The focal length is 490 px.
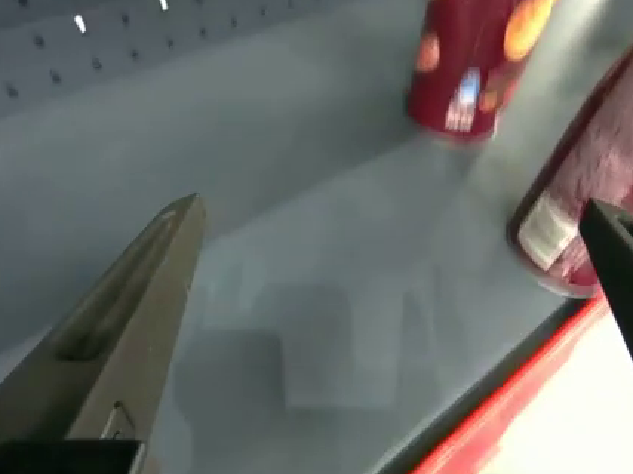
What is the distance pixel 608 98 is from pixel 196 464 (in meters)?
0.22

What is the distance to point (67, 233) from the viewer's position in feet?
0.80

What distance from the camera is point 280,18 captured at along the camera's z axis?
370 mm

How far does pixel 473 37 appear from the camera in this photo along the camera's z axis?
266mm

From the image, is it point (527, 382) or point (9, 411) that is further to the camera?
point (527, 382)

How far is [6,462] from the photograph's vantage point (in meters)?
0.07

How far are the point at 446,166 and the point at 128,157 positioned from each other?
0.18 m

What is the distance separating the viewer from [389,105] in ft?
1.02

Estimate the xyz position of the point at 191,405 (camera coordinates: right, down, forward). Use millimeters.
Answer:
(-48, 66, 197)

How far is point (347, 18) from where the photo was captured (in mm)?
376

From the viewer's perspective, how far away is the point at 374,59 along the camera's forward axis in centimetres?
34.2

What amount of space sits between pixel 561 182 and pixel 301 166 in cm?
13.6

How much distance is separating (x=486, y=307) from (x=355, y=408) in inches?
3.10

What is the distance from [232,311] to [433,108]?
0.568ft

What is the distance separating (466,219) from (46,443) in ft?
0.73

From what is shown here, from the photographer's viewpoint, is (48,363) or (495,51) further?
(495,51)

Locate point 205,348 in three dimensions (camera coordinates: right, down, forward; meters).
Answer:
(-0.046, 0.047, 0.211)

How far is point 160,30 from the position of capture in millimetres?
324

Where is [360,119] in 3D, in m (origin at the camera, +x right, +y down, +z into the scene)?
(0.028, -0.073, 0.302)

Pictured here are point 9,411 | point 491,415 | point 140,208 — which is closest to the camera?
point 9,411

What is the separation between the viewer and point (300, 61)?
1.113 feet

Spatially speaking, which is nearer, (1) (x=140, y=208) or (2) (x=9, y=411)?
(2) (x=9, y=411)

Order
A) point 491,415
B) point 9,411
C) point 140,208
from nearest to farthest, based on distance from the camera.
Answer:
point 9,411
point 491,415
point 140,208
